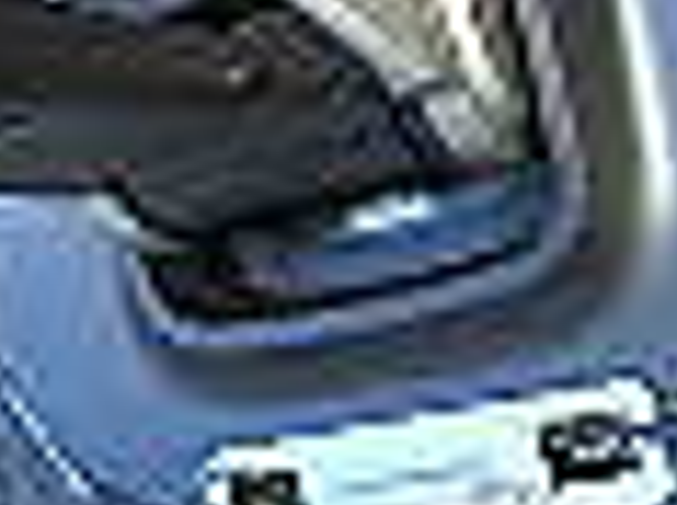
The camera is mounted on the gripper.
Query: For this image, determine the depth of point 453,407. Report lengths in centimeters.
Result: It's roughly 42.1 centimeters from the lens.
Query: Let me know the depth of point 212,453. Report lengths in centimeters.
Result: Roughly 47.7 centimeters.
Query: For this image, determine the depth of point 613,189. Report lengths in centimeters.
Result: The camera is 38.0 centimeters from point 613,189.
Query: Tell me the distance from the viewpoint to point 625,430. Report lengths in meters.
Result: That's 0.384 meters.
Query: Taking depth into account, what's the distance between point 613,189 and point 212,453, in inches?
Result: Around 8.8 inches.
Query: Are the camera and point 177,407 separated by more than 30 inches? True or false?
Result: false
